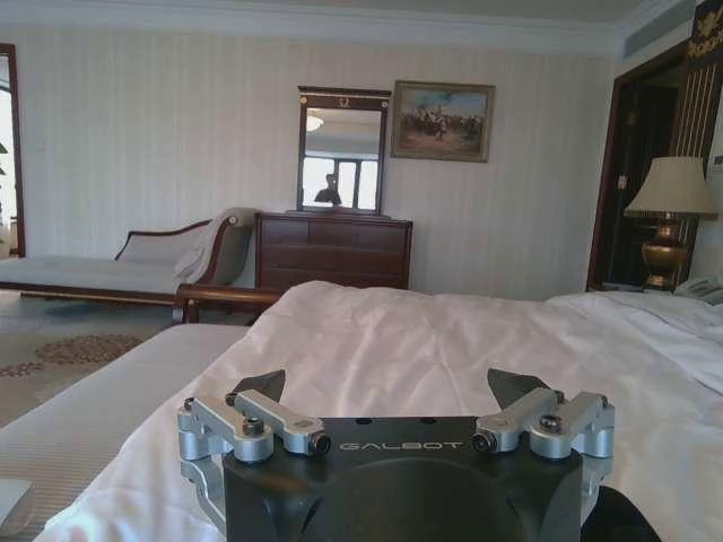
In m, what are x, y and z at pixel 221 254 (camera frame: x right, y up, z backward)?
(-0.983, 0.158, -3.109)

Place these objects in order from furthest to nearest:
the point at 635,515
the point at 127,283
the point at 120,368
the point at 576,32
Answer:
the point at 576,32 > the point at 127,283 > the point at 120,368 > the point at 635,515

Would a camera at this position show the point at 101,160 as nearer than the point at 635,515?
No

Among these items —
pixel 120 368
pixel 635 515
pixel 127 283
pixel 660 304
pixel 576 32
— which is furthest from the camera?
pixel 576 32

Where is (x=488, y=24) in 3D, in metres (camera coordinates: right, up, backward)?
(0.993, 2.002, -3.499)

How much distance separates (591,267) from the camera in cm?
367.4

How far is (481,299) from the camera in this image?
5.620ft

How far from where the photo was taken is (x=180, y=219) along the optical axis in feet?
12.34

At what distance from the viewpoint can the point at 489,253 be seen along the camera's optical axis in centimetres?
377.1

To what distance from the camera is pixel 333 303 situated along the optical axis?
1526 millimetres

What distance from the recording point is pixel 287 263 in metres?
3.32

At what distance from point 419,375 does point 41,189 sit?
13.564 feet

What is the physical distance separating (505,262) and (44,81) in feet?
13.41

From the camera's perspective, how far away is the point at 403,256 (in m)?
3.30

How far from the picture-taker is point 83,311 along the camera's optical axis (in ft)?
11.36

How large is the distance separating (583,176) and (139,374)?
142.37 inches

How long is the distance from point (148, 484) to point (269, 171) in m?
3.46

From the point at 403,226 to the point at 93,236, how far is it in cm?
265.7

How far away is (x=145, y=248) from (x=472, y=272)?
2742 millimetres

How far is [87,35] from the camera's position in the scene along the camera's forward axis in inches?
140.02

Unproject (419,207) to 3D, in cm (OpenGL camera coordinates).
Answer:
(47.2, 58.4, -372.3)
